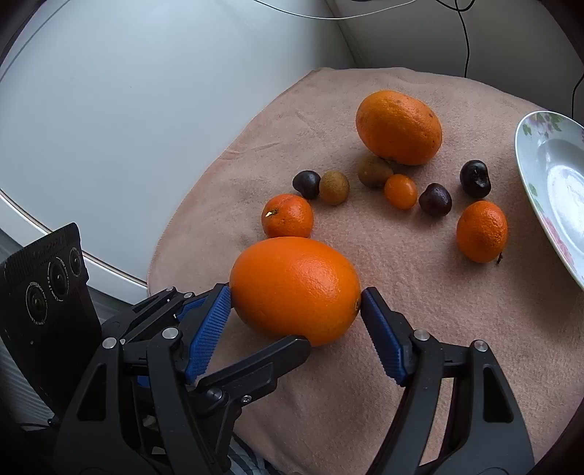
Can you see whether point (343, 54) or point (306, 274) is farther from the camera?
point (343, 54)
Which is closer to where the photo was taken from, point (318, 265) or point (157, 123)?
point (318, 265)
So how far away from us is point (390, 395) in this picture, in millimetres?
96
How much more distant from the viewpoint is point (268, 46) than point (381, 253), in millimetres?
127
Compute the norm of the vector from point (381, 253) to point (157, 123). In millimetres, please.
289
